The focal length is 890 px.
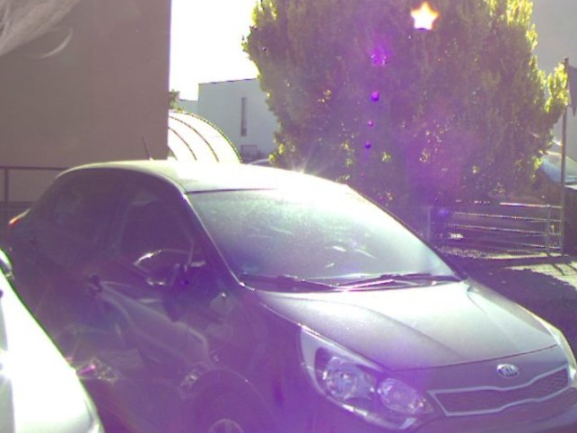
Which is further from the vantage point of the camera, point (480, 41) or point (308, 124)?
point (480, 41)

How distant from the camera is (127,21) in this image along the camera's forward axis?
1236cm

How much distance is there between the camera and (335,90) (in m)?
11.3

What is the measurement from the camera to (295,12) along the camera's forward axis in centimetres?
1111

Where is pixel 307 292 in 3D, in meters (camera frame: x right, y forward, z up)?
(0.09, 3.84, -0.31)

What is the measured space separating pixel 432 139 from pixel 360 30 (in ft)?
6.71

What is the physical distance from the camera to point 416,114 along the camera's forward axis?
12.5m

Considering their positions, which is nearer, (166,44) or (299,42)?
(299,42)

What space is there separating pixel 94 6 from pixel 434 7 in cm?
454

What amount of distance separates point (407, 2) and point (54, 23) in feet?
15.3

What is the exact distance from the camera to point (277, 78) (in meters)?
12.2

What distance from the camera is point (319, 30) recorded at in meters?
11.5

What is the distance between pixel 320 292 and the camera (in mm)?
3860

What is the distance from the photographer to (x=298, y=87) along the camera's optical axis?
12.3m

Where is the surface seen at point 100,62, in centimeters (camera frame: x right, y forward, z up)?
(-251, 1216, 200)

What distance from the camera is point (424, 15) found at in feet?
37.4

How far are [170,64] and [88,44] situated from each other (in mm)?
1234

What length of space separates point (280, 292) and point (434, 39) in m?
8.21

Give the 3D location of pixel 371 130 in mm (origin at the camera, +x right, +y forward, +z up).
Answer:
(1070, 11283, 1051)

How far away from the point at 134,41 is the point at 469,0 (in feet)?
15.2

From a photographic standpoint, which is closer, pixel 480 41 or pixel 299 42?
pixel 299 42
